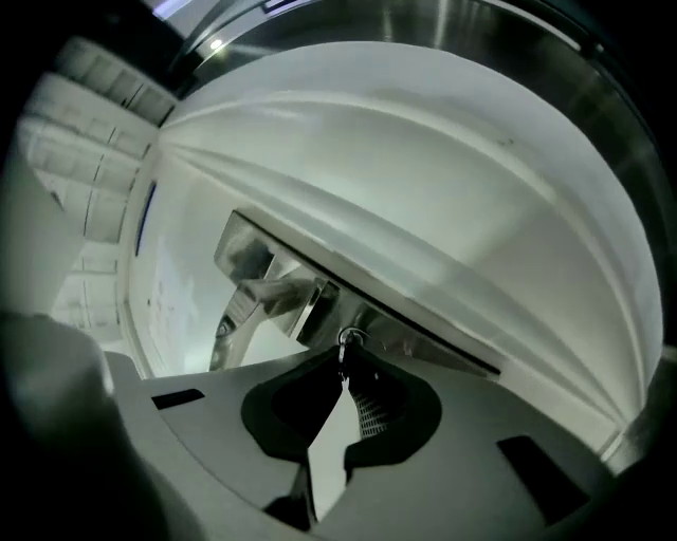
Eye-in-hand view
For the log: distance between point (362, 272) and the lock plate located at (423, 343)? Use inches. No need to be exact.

3 in

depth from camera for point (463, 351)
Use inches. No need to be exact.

4 in

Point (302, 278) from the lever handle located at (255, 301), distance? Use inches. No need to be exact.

2 in

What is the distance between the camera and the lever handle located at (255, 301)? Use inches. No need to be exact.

4 in

